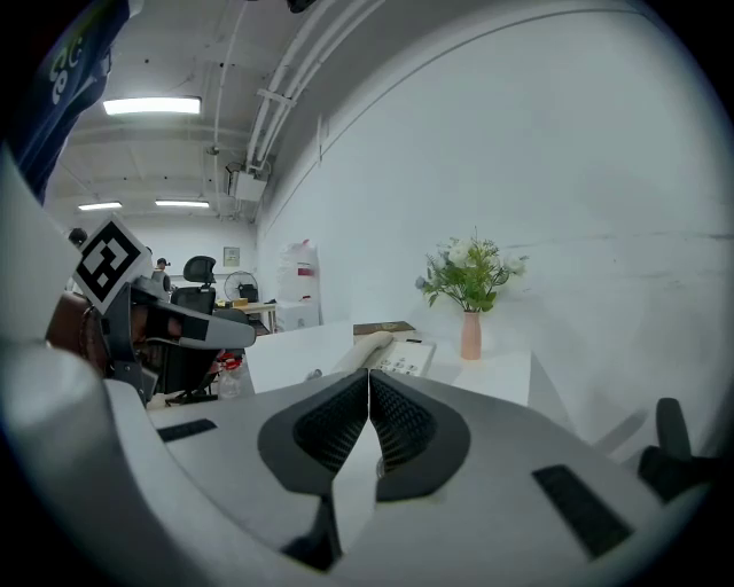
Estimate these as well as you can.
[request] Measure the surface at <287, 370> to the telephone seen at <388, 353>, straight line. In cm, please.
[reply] 26.8 cm
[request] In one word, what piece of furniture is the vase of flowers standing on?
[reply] Table
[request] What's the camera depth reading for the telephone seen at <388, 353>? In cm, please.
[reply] 37.7 cm
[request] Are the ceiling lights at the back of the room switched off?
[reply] No, they're lit
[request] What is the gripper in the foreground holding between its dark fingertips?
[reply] Nothing, it's empty
